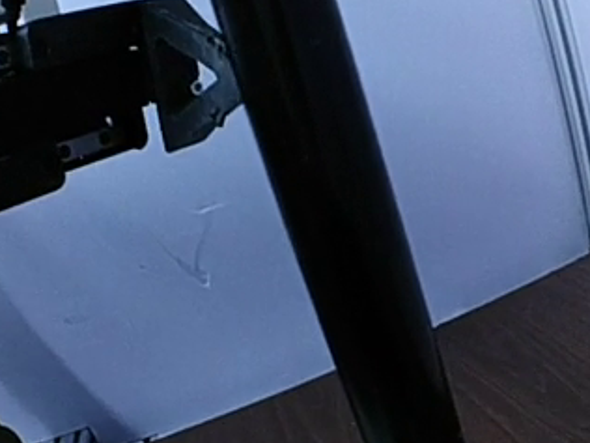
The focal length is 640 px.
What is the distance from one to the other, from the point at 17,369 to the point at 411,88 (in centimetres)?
57.9

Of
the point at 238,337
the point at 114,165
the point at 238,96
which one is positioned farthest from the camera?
the point at 238,337

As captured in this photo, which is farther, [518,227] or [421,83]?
[518,227]

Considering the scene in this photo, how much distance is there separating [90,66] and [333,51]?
0.186 metres

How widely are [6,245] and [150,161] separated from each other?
0.194 meters

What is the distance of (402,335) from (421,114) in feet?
2.151

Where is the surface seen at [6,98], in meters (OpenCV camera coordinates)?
(-0.115, -0.047, 0.232)

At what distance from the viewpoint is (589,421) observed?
0.474 m

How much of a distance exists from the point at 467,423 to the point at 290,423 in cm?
18.8

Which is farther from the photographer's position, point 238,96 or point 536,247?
point 536,247

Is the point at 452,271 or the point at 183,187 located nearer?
the point at 183,187

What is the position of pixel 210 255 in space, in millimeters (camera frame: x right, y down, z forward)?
(-97, 38, 723)

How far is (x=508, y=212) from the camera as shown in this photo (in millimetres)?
780

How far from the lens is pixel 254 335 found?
754 millimetres

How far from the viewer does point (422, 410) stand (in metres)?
0.107

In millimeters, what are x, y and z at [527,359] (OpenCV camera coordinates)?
(229, 140, 593)

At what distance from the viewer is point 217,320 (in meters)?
0.741

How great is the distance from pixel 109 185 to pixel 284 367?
0.302 m

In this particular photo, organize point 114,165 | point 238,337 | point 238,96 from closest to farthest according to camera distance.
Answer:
point 238,96 → point 114,165 → point 238,337

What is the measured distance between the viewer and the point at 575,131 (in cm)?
76.2

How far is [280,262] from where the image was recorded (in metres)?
0.740

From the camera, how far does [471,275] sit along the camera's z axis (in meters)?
0.788

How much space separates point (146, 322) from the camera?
2.381 ft
